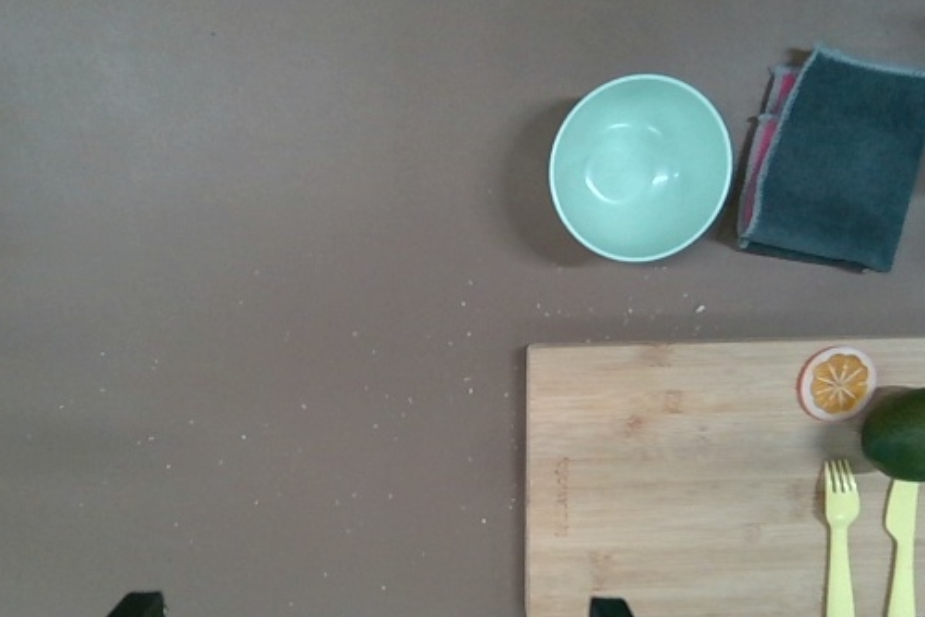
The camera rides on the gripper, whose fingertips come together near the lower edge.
Report the depth value at the blue bowl at 642,147.
Around 50.1cm
Report the depth value at the cutting board at 675,456.
Around 55.4cm
Relative to where the hand is now, is the blue bowl at 642,147 left or right?
Right
How much left-right adjustment before the fingers are lined up with the cutting board at 675,456?
20.4cm to the right
How far vertically does the blue bowl at 642,147 sit from the gripper's forward line, in the gripper's own frame?
16.4cm up
